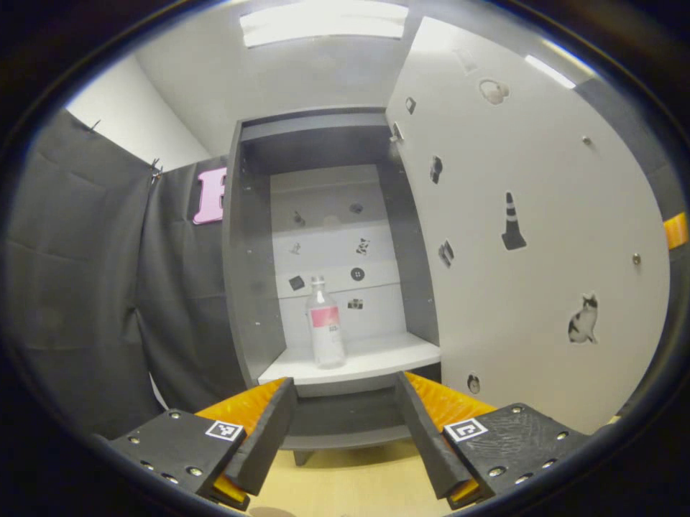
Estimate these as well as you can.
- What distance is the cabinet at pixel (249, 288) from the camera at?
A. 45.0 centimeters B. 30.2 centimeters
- A. 45.0 centimeters
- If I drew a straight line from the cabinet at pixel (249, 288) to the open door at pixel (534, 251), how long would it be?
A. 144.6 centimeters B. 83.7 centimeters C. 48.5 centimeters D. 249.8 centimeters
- C. 48.5 centimeters
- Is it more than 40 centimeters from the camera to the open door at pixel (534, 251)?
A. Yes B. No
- B. No
